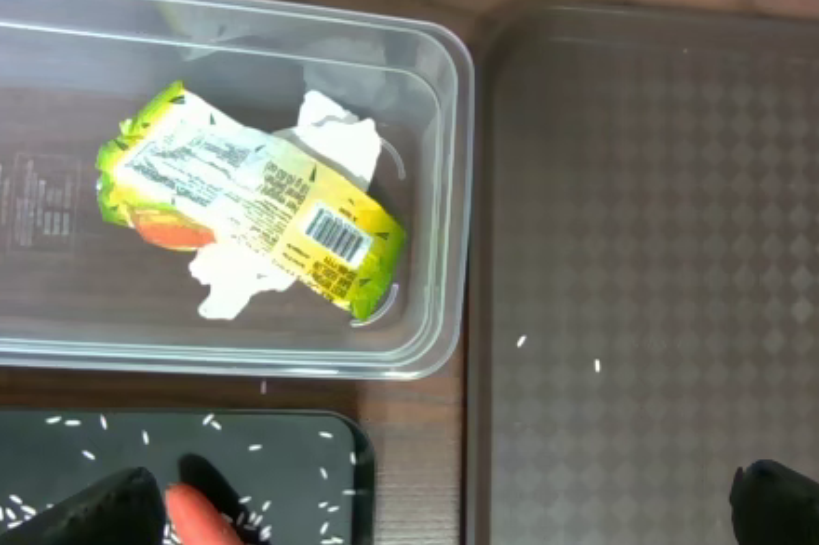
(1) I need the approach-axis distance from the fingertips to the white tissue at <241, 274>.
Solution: Close to 0.190 m.
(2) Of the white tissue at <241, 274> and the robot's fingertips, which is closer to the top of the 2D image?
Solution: The white tissue at <241, 274> is closer to the top edge than the robot's fingertips.
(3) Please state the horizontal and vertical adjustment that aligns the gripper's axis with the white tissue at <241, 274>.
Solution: Shift 0.099 m to the left and 0.052 m down.
